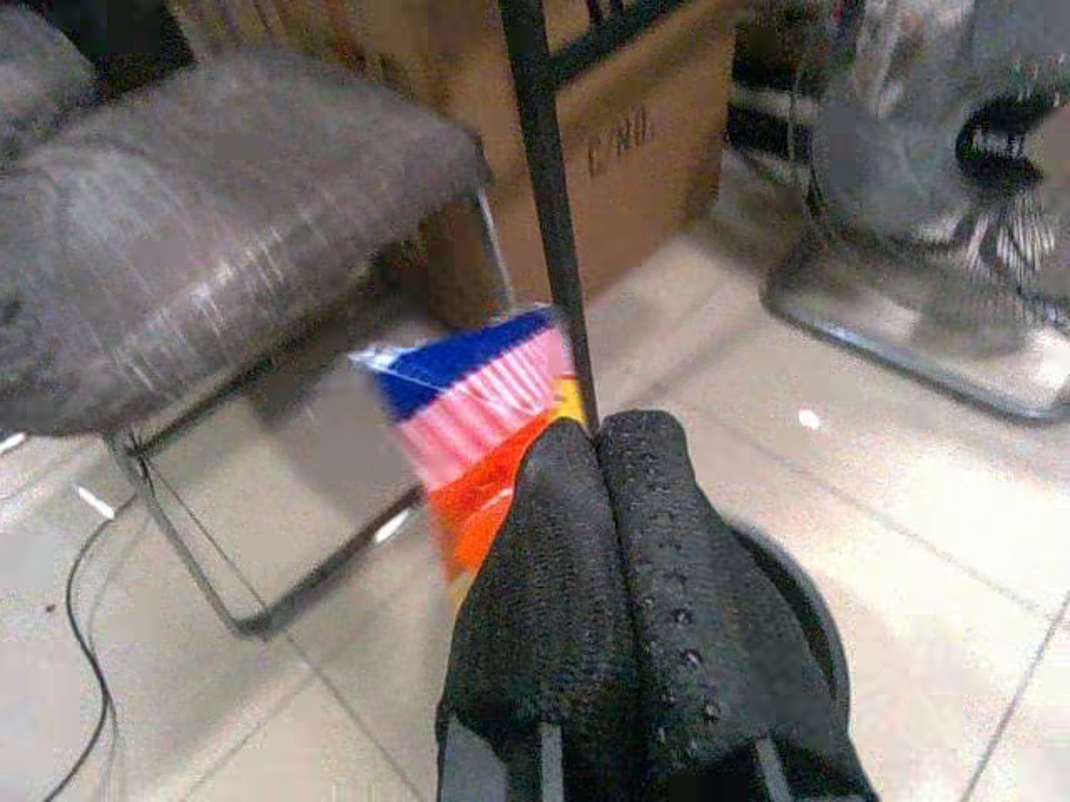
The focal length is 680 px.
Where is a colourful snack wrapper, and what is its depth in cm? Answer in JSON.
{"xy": [477, 418], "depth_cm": 11.5}
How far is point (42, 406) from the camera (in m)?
0.48
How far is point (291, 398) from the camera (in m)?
1.04
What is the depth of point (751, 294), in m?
1.06
